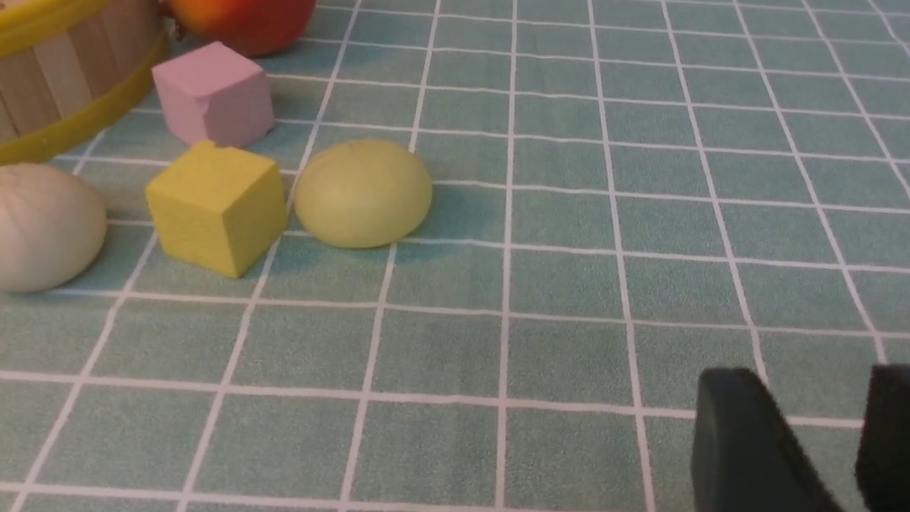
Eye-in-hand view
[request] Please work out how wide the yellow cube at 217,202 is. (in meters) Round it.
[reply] 0.05 meters
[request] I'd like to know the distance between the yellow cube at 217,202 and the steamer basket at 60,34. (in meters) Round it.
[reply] 0.12 meters
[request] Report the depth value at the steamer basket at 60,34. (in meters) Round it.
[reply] 0.33 meters
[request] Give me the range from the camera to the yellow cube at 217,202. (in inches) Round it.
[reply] 11 inches
